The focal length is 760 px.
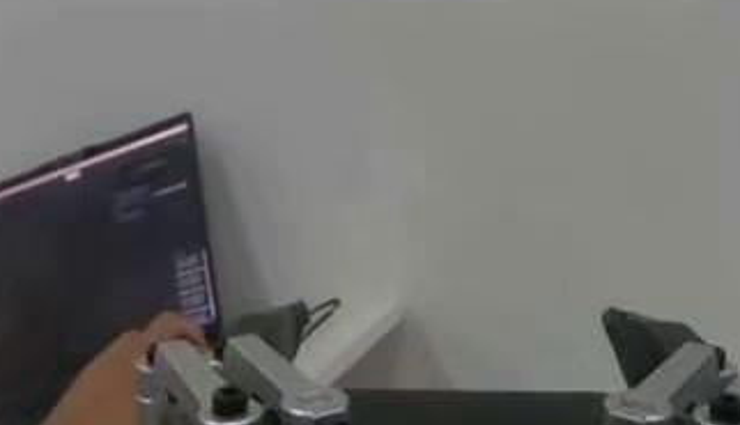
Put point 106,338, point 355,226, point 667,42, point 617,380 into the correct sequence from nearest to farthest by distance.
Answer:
1. point 667,42
2. point 617,380
3. point 355,226
4. point 106,338

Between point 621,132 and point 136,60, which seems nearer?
point 621,132

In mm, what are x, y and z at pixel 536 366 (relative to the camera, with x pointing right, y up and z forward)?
(166, -151, 756)

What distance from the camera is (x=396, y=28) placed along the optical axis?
740 millimetres

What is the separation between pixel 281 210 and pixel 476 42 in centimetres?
28.5

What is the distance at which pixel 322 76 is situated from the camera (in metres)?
0.784

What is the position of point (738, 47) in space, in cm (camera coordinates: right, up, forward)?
(31.7, 14.1, 61.5)

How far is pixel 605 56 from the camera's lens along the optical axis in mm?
663

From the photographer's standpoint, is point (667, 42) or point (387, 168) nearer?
point (667, 42)

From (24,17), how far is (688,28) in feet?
2.511

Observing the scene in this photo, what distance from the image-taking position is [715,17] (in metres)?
0.617

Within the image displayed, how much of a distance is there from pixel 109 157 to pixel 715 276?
66.3cm

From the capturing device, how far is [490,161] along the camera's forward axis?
28.74 inches

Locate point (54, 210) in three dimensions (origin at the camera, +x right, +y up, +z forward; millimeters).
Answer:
(-375, 5, 936)

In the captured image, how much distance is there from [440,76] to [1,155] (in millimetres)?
600

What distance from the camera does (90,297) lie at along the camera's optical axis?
0.905m

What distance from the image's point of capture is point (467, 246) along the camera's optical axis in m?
0.760

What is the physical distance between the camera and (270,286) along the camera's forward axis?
34.10 inches

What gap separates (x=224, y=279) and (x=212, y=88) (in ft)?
0.715

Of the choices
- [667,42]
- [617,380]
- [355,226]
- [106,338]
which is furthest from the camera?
[106,338]

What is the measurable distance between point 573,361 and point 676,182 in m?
0.203

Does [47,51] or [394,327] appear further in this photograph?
[47,51]

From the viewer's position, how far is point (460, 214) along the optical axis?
2.479 ft
